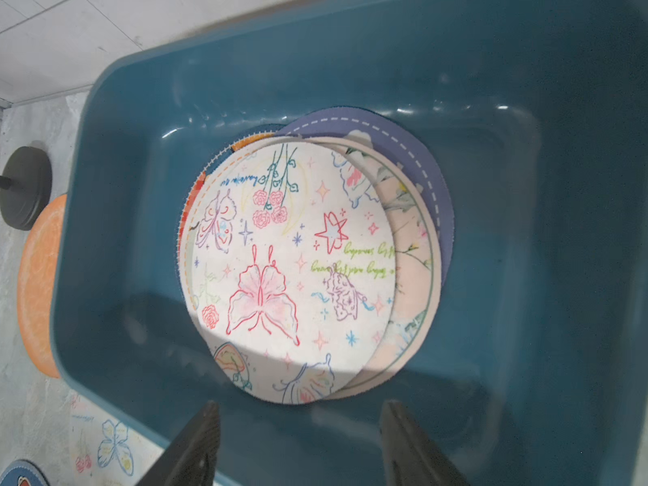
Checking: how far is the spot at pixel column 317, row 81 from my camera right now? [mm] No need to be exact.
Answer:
189 mm
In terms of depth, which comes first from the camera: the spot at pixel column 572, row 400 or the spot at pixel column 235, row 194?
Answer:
the spot at pixel column 572, row 400
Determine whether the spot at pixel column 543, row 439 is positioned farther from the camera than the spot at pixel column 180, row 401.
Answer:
no
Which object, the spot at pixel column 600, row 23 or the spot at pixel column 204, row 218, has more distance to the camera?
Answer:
the spot at pixel column 204, row 218
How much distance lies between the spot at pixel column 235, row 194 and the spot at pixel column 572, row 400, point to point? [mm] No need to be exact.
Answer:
227 mm
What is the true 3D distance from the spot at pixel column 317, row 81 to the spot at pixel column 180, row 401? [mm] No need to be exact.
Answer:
240 mm
